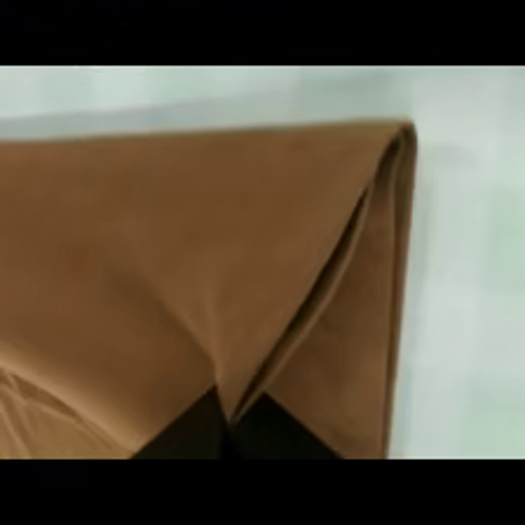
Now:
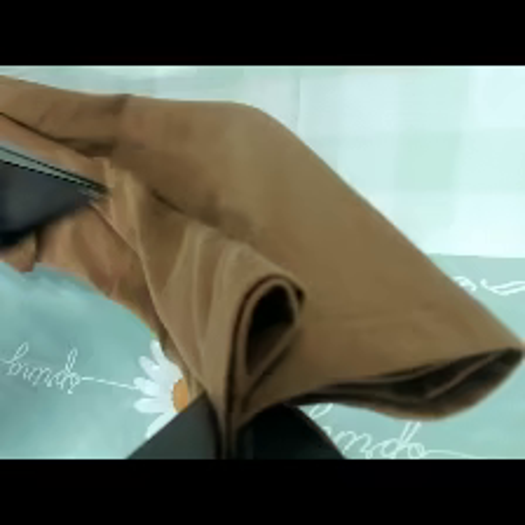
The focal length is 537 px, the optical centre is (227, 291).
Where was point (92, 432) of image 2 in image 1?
out of view
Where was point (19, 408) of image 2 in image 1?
out of view
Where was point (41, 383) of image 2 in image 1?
out of view
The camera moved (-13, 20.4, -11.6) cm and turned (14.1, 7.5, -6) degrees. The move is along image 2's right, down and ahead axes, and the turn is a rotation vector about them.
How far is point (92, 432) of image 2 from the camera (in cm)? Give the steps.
Same point in image 1: out of view, so can't triangulate
Estimated depth ≈ 52.9 cm
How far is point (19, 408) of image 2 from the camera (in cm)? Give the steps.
Same point in image 1: out of view, so can't triangulate
Estimated depth ≈ 57.5 cm
